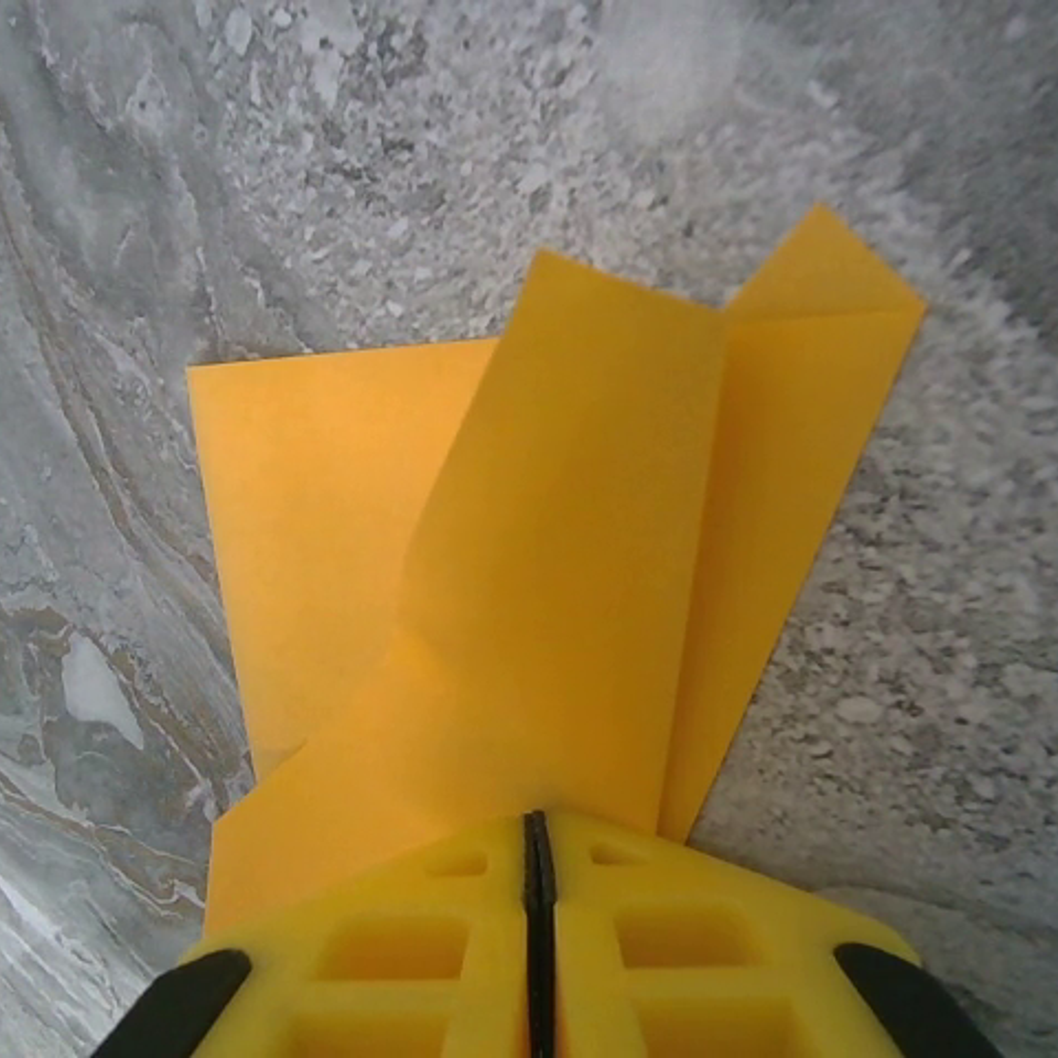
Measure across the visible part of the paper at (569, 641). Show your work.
Physical size ~ 4.8 cm
Edge pixels: (507, 331), (604, 815)
Size in the image = sqrt((604 - 507)**2 + (815 - 331)**2) = 494 px
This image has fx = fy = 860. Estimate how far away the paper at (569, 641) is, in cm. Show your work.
Distance = focal length * physical size / size in the image = 860 * 4.8 / 494 = 8.4 cm
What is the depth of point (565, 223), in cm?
7.3
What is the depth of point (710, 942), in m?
0.072
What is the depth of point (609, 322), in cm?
7.2
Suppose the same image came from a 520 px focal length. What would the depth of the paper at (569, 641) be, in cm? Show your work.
Distance = focal length * physical size / size in the image = 520 * 4.8 / 494 = 5.1 cm
